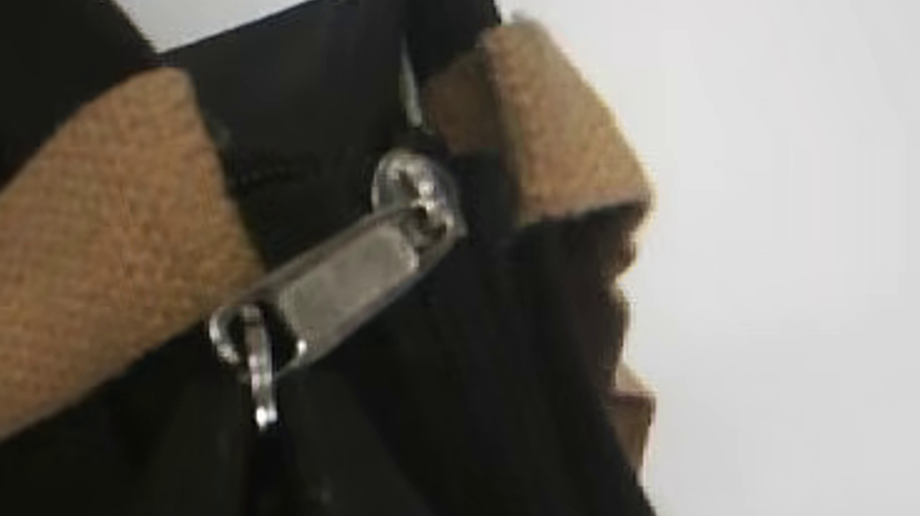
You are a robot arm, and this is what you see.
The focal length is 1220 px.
- fingertip plane to the strap at column 33, row 270: 0.9 centimeters
- the strap at column 33, row 270 alignment move from the tool axis: 2.3 centimeters left and 1.9 centimeters up
